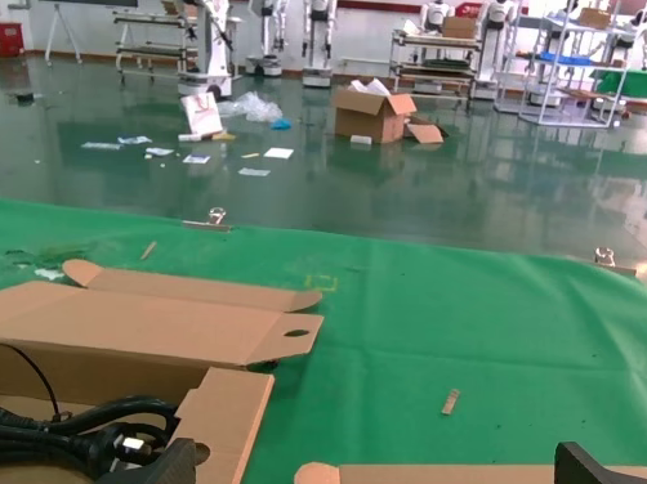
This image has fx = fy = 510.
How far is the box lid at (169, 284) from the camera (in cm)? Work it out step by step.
Real size ~ 29.2 cm
Edges: (65, 271), (314, 304)
Size in pixels = sqrt((314 - 65)**2 + (304 - 271)**2) = 251 px
Depth = focal length * real size / size in pixels = 510 * 29.2 / 251 = 59.3 cm
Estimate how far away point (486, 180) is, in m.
3.571
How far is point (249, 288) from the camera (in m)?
0.601
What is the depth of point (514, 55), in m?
5.421
